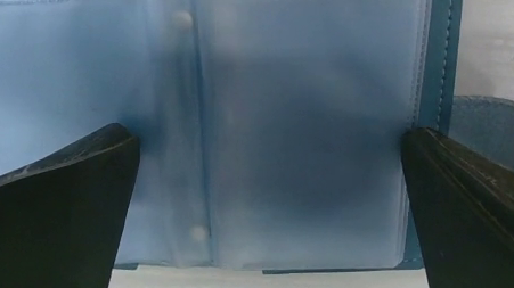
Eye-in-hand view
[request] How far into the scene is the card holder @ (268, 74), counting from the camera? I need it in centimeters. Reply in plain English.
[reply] By my estimate, the card holder @ (268, 74) is 14 cm from the camera.
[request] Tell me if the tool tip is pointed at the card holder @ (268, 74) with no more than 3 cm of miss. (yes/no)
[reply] Yes
